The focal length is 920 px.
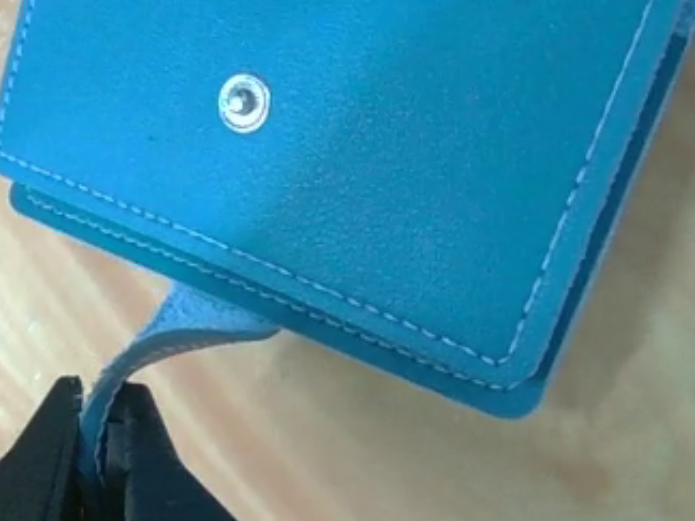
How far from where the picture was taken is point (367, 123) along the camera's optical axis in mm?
137

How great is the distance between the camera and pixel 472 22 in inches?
5.19

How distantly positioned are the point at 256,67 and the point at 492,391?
5.9 cm

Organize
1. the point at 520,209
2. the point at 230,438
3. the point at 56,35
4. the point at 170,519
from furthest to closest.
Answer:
1. the point at 230,438
2. the point at 56,35
3. the point at 520,209
4. the point at 170,519

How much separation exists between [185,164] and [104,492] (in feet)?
0.21

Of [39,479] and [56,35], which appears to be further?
[56,35]

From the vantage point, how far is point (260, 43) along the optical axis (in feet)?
0.47

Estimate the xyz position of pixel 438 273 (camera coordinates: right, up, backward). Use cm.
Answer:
(1.2, -0.2, -13.4)

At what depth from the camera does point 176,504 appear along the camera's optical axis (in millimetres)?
90

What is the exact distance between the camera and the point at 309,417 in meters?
0.17

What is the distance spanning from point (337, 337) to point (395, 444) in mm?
33

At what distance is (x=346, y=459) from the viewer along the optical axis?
0.566ft

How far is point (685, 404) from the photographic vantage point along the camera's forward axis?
0.485 feet

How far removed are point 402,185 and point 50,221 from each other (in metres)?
0.07

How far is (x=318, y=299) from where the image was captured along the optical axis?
140 mm

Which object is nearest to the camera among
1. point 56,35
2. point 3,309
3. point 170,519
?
point 170,519

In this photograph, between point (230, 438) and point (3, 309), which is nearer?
point (230, 438)

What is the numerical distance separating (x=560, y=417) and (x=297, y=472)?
50mm

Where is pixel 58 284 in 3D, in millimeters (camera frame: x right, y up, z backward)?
(-64, -5, -196)

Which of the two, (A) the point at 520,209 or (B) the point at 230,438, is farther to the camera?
(B) the point at 230,438

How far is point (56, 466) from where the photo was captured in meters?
0.10

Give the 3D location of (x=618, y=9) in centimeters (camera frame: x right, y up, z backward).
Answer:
(3.3, 3.1, -12.6)
